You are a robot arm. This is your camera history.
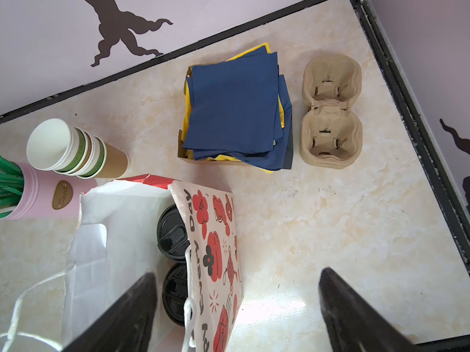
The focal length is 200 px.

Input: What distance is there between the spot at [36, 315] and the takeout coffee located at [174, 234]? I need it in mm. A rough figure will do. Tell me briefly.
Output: Just about 492 mm.
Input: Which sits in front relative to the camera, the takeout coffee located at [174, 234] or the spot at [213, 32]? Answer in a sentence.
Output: The takeout coffee located at [174, 234] is in front.
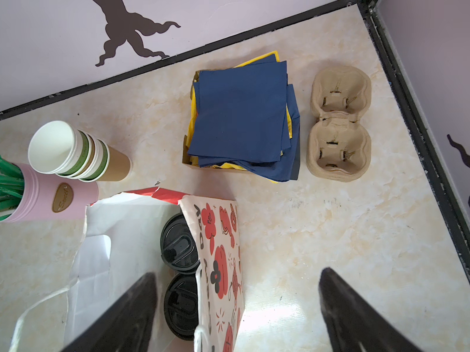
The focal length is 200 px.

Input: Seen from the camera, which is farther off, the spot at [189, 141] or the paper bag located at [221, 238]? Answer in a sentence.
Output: It would be the spot at [189, 141].
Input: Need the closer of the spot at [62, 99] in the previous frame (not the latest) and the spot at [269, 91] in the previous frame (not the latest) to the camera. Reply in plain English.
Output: Closer: the spot at [269, 91] in the previous frame (not the latest)
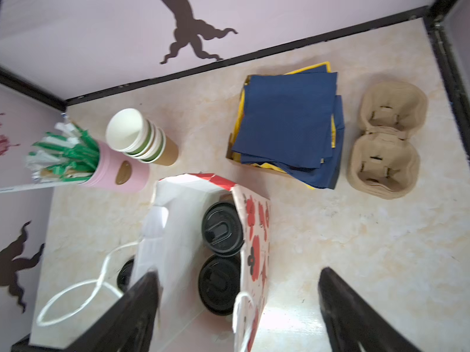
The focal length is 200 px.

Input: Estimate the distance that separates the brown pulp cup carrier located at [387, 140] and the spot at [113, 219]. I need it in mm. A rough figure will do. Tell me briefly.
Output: Straight line: 696 mm.
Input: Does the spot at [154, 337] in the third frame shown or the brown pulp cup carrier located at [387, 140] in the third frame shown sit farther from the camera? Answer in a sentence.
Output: That's the brown pulp cup carrier located at [387, 140] in the third frame shown.
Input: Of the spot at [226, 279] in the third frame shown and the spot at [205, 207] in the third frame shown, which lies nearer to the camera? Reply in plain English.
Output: Looks like the spot at [226, 279] in the third frame shown.
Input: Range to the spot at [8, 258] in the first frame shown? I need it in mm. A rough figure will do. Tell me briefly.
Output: Looks like 540 mm.
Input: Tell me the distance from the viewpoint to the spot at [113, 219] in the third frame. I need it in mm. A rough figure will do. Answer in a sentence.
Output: The spot at [113, 219] in the third frame sits about 585 mm away.
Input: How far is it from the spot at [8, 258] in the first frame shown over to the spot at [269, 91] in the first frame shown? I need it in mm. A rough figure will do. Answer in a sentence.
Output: It comes to 774 mm.
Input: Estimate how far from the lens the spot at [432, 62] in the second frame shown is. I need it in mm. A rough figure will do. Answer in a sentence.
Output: The depth is 386 mm.
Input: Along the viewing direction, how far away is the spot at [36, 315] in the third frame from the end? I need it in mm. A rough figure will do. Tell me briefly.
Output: About 504 mm from the camera.
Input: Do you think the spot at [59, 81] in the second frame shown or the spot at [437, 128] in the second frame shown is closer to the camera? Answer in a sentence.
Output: The spot at [437, 128] in the second frame shown is closest.
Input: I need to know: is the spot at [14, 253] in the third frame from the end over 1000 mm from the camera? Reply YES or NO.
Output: NO
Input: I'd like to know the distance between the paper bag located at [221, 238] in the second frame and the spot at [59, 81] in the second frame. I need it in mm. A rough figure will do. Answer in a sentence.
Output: It's about 653 mm.
